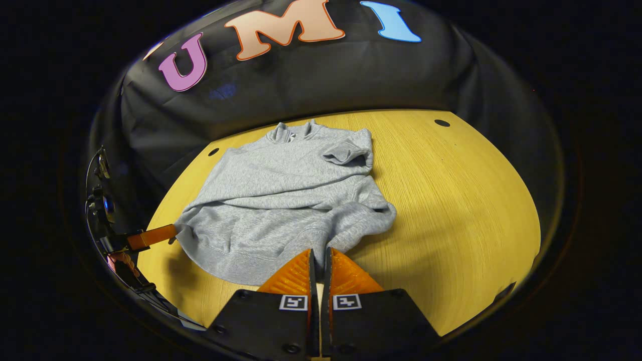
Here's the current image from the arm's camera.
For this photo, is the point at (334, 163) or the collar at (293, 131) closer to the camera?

The point at (334, 163)

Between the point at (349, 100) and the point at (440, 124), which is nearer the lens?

The point at (440, 124)

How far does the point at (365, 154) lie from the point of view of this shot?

23.7cm

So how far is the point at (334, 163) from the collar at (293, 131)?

26.3cm

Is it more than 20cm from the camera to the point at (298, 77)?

Yes

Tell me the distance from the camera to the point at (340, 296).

6.5cm

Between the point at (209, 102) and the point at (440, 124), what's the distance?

82.8cm

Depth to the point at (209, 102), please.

43.5cm

